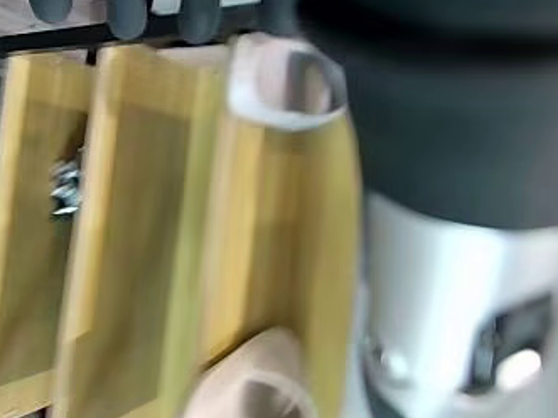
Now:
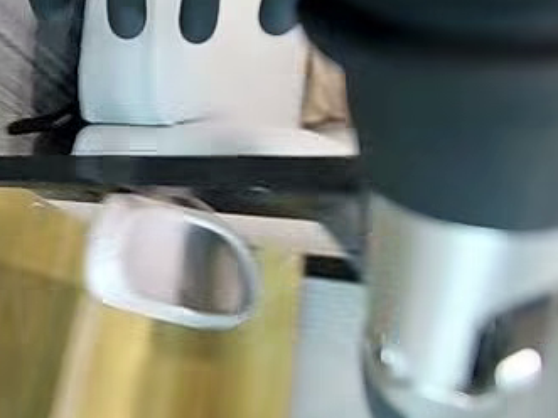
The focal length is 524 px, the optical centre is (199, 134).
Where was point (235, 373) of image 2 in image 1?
[317, 167]
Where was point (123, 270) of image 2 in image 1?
[255, 90]
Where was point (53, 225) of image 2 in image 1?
[162, 74]
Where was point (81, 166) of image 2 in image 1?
hidden
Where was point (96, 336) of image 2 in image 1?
[233, 139]
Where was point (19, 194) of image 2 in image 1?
[137, 50]
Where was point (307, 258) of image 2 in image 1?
hidden
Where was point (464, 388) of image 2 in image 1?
on the gripper
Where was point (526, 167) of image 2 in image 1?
on the gripper
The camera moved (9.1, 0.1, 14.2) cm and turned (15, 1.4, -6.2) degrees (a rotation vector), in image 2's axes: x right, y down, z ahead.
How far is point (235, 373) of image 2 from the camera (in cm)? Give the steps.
In image 1: (317, 167)
Lens distortion: small
With the camera's turn undone = (317, 167) rotated by (-15, -1.4, 6.2) degrees = (298, 322)
Disparity in x = 298 - 235 = 63 px
Pixels from centre = 298 - 199 = 99 px
Depth = (focal length * move right - pixels from centre * move ahead) / disparity = (524 * 9.1 - 99 * 14.2) / 63 = (4768.4 - 1405.8) / 63 = 3362.6 / 63 = 53.4 cm
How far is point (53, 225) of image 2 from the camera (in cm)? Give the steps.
In image 1: (162, 74)
Lens distortion: small
With the camera's turn undone = (162, 74) rotated by (-15, -1.4, 6.2) degrees = (148, 207)
Disparity in x = 148 - 53 = 95 px
Pixels from centre = 148 - 199 = -51 px
Depth = (focal length * move right - pixels from centre * move ahead) / disparity = (524 * 9.1 - (-51) * 14.2) / 95 = (4768.4 - (-724.2)) / 95 = 5492.6 / 95 = 57.8 cm
